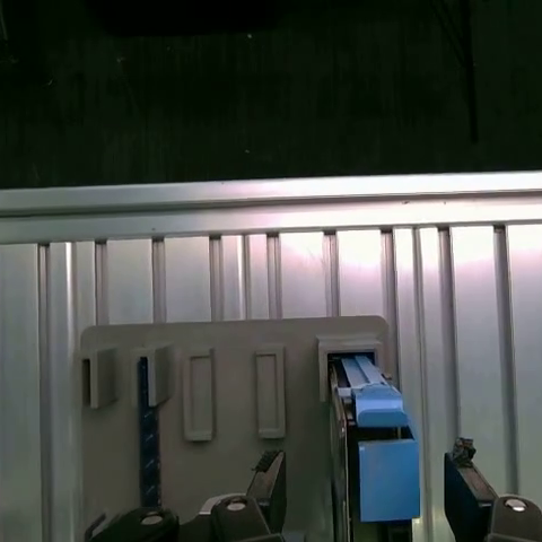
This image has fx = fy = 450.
[request] If you sort the grey holder block @ column 203, row 374 and the racked disk by negative x ascending, which is at index 0, the racked disk or the grey holder block @ column 203, row 374?
[reply] the racked disk
[request] If the grey holder block @ column 203, row 374 and the racked disk swapped places, would the grey holder block @ column 203, row 374 look bigger to the camera afterward?
[reply] yes
[request] Which direction should the grey holder block @ column 203, row 374 be nudged, right or left, to bring it sideways toward the racked disk in the picture?
[reply] right
[request] If the camera fired its flash, would the grey holder block @ column 203, row 374 catch less of that light than the racked disk?
[reply] yes
